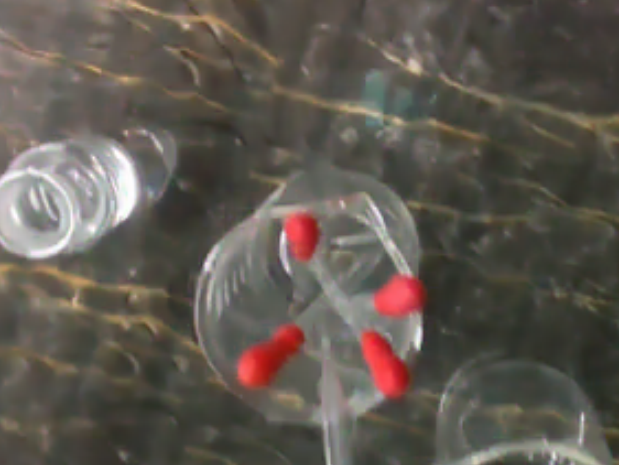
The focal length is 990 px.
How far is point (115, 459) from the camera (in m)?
0.469
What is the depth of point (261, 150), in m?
0.420
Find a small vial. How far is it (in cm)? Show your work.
Location: (80, 181)
Edges: (72, 140), (93, 244)
Apparent size = √((93 - 72)² + (244 - 140)²) = 106 px
Real size ≈ 4.7 cm
Distance from the camera = focal length × real size / apparent size = 990 × 4.7 / 106 = 43.9 cm
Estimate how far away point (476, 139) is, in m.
0.413
